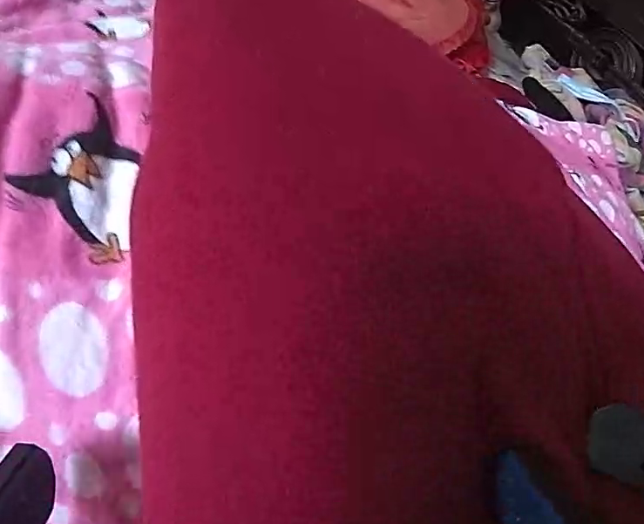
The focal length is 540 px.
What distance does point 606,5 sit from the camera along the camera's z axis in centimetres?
86.8

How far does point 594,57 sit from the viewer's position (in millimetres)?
904

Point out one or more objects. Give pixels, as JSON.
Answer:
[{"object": "dark red garment", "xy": [364, 317]}]

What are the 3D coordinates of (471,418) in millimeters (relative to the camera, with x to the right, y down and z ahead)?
(34, 35, 114)

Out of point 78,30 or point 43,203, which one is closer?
point 43,203

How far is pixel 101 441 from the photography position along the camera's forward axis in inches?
4.60

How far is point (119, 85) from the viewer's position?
17.0 cm

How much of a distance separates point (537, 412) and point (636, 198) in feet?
1.944

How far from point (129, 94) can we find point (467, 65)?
614 millimetres

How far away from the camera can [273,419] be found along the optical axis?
0.337ft

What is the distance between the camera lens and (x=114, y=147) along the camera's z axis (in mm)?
154

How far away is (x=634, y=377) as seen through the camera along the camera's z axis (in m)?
0.137

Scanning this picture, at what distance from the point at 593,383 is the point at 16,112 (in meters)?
0.185

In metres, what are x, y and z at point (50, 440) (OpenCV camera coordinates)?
(-0.066, 0.043, 0.113)

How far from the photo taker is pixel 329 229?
4.65 inches

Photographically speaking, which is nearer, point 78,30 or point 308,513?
point 308,513

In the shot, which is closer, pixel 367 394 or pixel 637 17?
pixel 367 394
